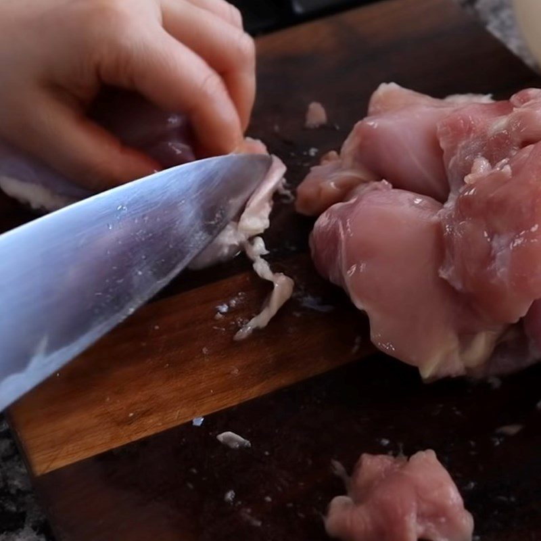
Query: Please tell me the depth of the raw chicken meat at (387, 149) as seen from the camera.
Result: Close to 495 millimetres.
Query: Depth to the pink raw meat at (401, 279), please.
Result: Roughly 448 millimetres from the viewpoint.
Query: Camera-to-spot at pixel (201, 447) range?
Result: It's roughly 441 millimetres from the lens.
Query: Give me the depth of the spot at pixel (179, 405).
Result: 454 millimetres or so.
Query: Find the depth of the spot at pixel (63, 272).
Result: The camera is 452 millimetres from the spot at pixel (63, 272).
Query: Depth reading at the spot at pixel (268, 310)?
Result: The depth is 479 millimetres.
